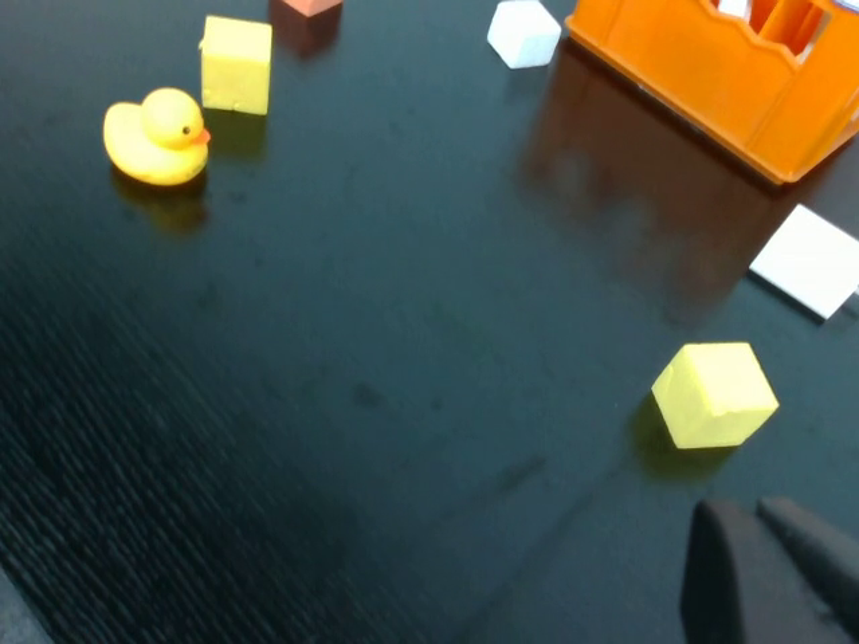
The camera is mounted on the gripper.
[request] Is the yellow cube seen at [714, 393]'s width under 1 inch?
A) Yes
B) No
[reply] B)
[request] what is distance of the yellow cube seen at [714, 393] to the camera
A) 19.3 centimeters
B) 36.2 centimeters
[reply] B)
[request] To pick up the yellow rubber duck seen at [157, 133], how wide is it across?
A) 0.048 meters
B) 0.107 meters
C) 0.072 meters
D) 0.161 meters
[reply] A)
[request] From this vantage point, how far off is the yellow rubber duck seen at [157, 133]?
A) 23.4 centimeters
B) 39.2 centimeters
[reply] B)
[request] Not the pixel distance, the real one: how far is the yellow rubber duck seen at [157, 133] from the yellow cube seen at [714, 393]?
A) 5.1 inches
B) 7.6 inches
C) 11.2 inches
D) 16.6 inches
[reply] C)
